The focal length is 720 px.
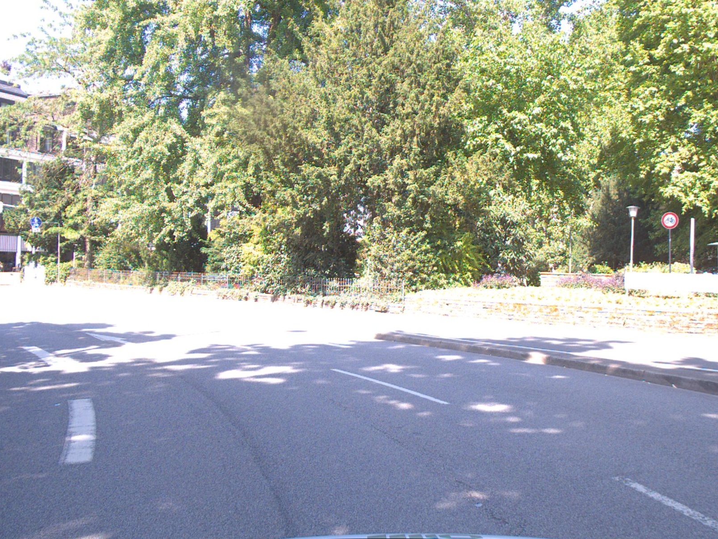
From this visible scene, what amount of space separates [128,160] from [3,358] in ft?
70.4

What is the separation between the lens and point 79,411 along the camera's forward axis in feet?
25.2

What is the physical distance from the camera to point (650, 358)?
36.6 ft

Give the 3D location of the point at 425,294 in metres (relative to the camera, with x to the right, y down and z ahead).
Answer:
(1.99, 0.73, 21.70)

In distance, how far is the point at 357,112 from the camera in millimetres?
22456

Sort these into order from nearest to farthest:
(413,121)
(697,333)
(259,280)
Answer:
1. (697,333)
2. (413,121)
3. (259,280)

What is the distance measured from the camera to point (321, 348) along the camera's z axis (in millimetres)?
13415

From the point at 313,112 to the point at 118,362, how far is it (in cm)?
1602

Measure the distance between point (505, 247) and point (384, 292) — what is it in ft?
17.2

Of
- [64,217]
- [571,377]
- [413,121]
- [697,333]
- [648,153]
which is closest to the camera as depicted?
[571,377]

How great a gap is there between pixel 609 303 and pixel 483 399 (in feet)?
33.4

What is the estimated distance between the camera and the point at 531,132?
28021 millimetres

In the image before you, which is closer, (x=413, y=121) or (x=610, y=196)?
(x=413, y=121)

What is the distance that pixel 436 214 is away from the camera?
23462 mm

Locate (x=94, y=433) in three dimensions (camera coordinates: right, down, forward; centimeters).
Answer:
(-241, 143, 671)

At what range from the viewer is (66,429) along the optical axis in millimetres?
6816

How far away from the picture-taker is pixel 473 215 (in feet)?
79.6

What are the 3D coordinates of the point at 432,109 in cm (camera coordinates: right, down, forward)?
(233, -484, 2289)

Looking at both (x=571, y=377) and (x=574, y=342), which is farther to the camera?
(x=574, y=342)

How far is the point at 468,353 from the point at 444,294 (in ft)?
27.5

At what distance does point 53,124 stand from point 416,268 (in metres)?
24.8

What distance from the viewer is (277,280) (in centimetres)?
2725

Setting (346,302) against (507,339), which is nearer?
(507,339)
